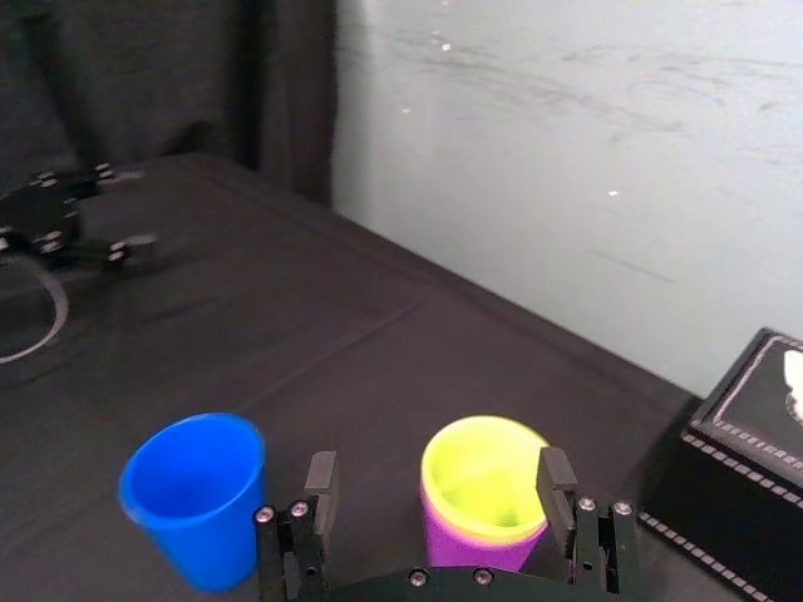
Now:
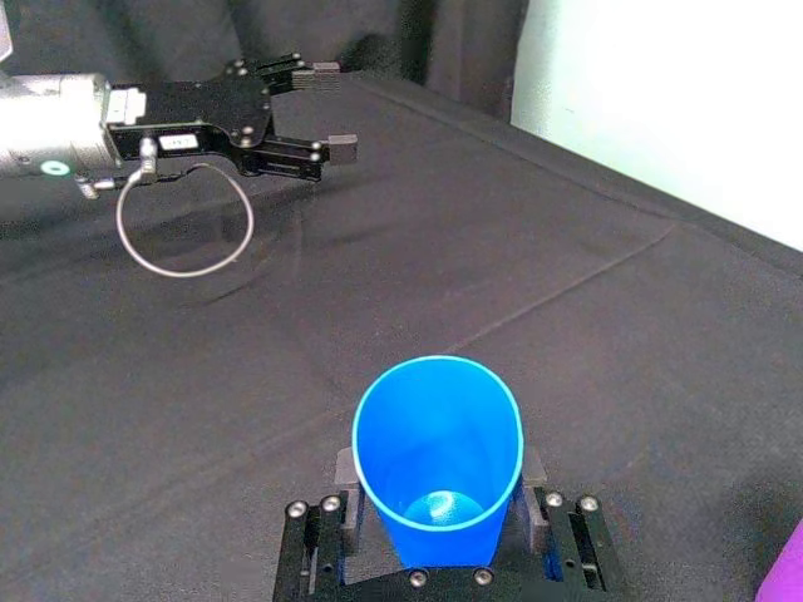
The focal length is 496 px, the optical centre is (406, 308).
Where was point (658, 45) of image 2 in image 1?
[442, 139]
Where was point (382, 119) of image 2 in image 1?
[207, 202]
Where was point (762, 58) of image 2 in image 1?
[510, 154]
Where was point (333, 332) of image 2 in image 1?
[142, 400]
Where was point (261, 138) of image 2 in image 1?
[63, 243]
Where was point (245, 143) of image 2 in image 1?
[47, 248]
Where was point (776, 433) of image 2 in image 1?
hidden
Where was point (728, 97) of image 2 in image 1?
[494, 181]
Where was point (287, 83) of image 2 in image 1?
[93, 190]
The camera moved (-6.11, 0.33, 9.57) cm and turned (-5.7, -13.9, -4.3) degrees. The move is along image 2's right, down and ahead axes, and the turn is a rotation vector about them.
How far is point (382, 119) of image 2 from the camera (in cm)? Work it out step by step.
Match in image 1: (207, 202)
Lens distortion: small
Corrected for the turn = (207, 202) rotated by (5.7, 13.9, 4.3) degrees = (343, 147)
Shift in x = 343 − 382 = -39 px
Pixels from centre = 343 − 406 = -63 px
Depth = (focal length × move right − pixels from centre × move ahead) / shift = (496 × (-6.11) − (-63) × 9.57) / (-39) = (-3030.56 − (-602.91)) / (-39) = -2427.65 / (-39) = 62.2 cm
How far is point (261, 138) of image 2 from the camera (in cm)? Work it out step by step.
Match in image 1: (63, 243)
Lens distortion: small
Corrected for the turn = (63, 243) rotated by (5.7, 13.9, 4.3) degrees = (220, 184)
Shift in y = 184 − 138 = 46 px
Pixels from centre = 184 − 308 = -124 px
Depth = (focal length × move down − pixels from centre × move ahead) / shift = (496 × 0.33 − (-124) × 9.57) / 46 = (163.68 − (-1186.68)) / 46 = 1350.36 / 46 = 29.4 cm
